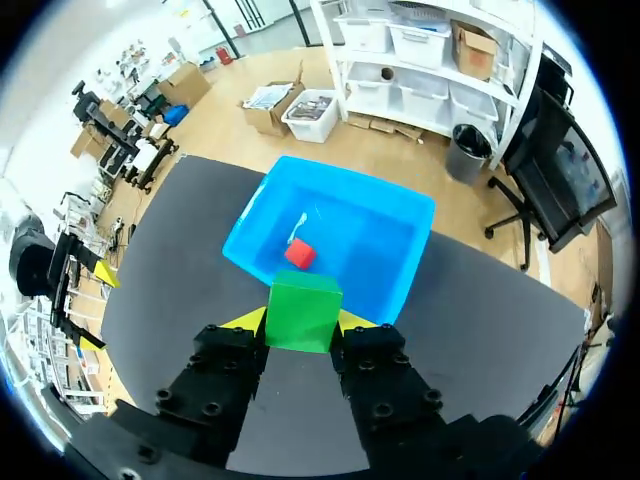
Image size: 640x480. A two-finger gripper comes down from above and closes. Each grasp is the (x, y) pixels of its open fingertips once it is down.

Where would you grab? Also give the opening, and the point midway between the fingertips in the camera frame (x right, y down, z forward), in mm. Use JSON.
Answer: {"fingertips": [[282, 246], [328, 263]], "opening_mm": 73, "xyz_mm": [-5, 30, 296]}

